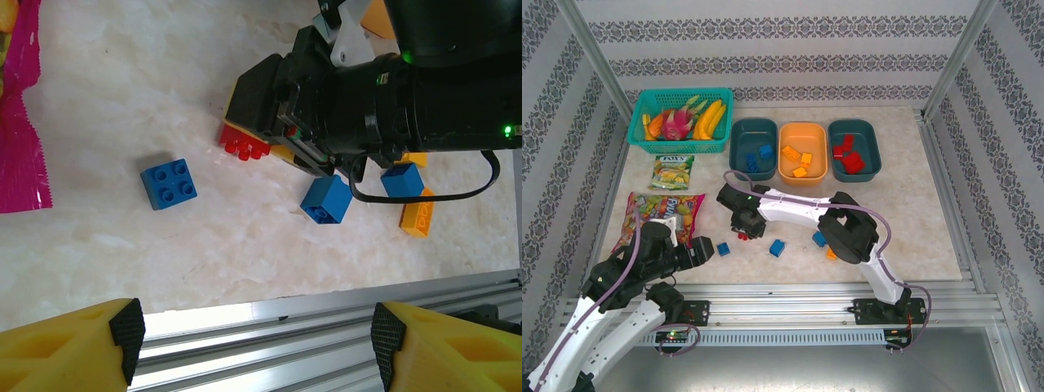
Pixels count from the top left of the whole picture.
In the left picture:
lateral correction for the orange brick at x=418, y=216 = right
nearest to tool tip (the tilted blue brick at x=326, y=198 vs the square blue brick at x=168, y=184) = square blue brick
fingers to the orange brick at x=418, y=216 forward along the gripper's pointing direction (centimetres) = 29.1
